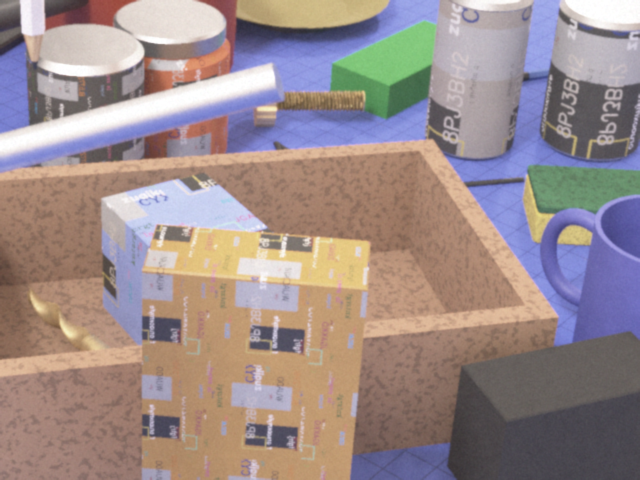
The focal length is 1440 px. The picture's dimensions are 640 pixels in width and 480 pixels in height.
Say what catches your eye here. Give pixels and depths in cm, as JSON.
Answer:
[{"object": "mug", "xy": [605, 268], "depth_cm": 78.8}, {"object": "bolt", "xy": [309, 104], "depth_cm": 106.4}]

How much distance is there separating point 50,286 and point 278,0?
48.9cm

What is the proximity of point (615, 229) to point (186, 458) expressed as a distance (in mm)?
324

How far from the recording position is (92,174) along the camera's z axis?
2.754 ft

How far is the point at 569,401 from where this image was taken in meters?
0.69

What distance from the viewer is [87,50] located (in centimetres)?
90.2

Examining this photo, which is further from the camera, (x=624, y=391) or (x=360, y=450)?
(x=360, y=450)

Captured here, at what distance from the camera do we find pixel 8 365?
2.222 feet

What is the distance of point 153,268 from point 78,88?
1.089ft

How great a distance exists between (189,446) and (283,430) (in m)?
0.04

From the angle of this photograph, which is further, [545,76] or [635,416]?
[545,76]

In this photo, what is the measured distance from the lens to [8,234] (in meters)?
0.84

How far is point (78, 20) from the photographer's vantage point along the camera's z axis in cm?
106.0

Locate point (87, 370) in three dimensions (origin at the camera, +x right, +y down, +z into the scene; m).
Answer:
(-0.110, 0.062, 0.681)

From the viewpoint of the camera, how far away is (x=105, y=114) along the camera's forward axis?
1.329ft

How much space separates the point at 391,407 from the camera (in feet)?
2.44

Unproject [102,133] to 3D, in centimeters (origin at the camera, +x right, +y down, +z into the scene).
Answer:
(-6.1, -3.0, 40.5)

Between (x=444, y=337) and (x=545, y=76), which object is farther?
(x=545, y=76)
